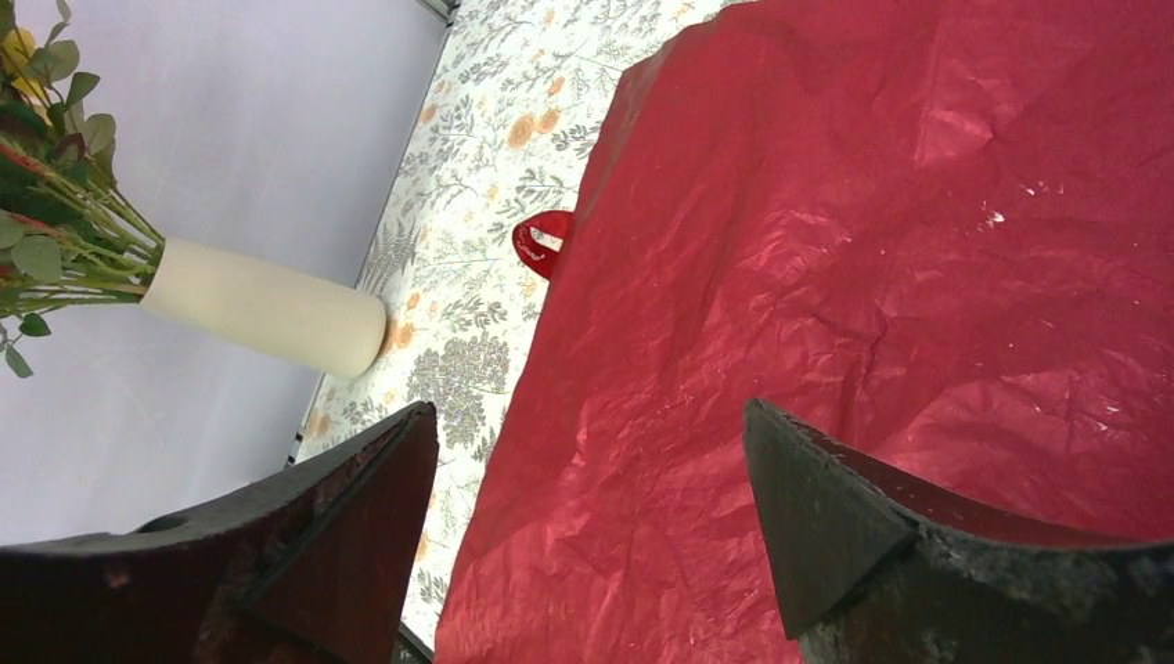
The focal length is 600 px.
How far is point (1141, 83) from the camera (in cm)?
26.3
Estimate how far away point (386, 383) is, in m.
0.63
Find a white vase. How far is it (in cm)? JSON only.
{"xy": [283, 311], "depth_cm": 58.0}
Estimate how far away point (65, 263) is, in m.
0.47
